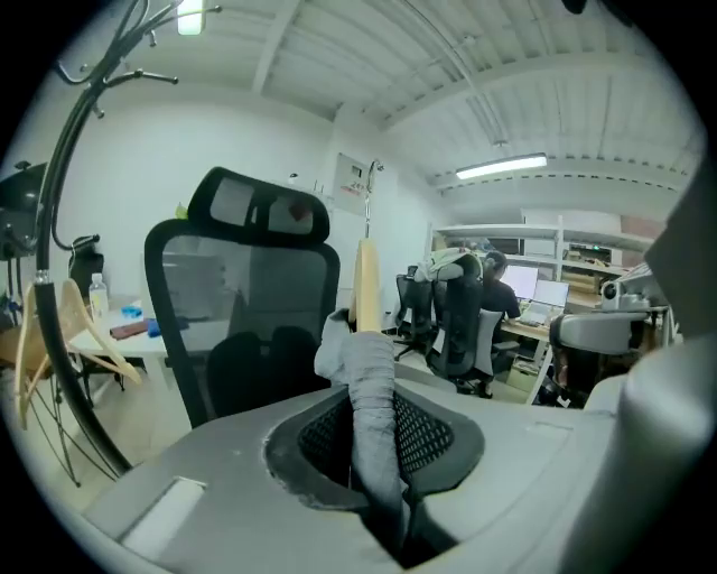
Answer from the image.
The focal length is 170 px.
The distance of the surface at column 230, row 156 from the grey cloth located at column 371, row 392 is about 188.1 cm.
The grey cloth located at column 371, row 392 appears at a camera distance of 7.7 cm.
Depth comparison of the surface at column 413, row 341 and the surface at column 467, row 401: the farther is the surface at column 413, row 341.
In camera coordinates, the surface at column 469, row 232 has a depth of 231.5 cm.
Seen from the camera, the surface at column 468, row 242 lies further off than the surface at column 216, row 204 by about 242.5 cm.
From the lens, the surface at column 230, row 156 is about 100.6 cm away.
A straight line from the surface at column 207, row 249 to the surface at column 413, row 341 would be 211.5 cm long.
